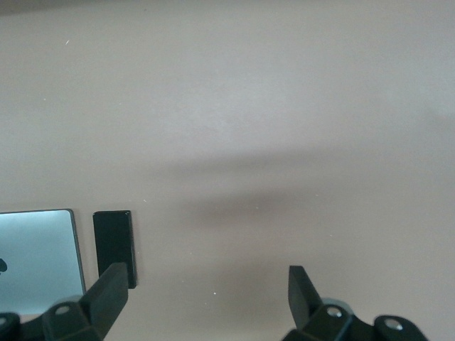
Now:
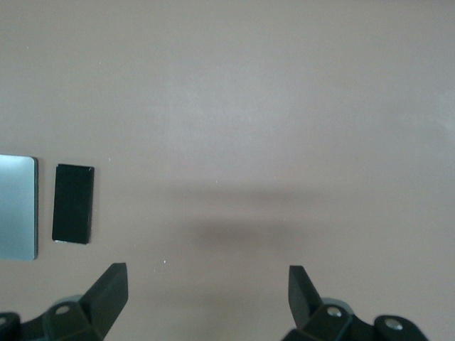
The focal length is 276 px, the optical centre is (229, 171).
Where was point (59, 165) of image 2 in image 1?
[95, 213]
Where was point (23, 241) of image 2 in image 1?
[72, 292]
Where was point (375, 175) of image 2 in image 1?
[420, 179]
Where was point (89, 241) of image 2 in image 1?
[137, 285]
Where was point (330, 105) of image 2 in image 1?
[365, 113]
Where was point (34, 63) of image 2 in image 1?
[54, 114]
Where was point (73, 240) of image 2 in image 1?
hidden
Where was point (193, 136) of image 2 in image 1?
[227, 166]
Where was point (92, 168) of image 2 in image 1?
[129, 212]
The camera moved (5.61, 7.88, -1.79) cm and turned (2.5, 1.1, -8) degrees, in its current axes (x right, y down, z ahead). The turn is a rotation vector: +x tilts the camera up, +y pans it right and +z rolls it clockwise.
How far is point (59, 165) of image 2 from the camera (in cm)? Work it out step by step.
In image 1: (95, 213)
Lens distortion: small
With the camera's turn undone = (95, 213) rotated by (-2.5, -1.1, 8) degrees = (82, 206)
Shift in y = 206 - 165 = 41 px
Pixels from centre = 206 - 171 = 35 px
Depth = (focal length · move down - pixels from centre · move ahead) / shift = (276 · 7.88 - 35 · (-1.79)) / 41 = (2174.88 - (-62.65)) / 41 = 2237.53 / 41 = 54.6 cm
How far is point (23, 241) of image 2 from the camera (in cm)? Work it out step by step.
In image 1: (72, 292)
Lens distortion: small
With the camera's turn undone = (72, 292) rotated by (-2.5, -1.1, 8) degrees = (45, 284)
Shift in y = 284 - 241 = 43 px
Pixels from centre = 284 - 171 = 113 px
Depth = (focal length · move down - pixels from centre · move ahead) / shift = (276 · 7.88 - 113 · (-1.79)) / 43 = (2174.88 - (-202.27)) / 43 = 2377.15 / 43 = 55.3 cm
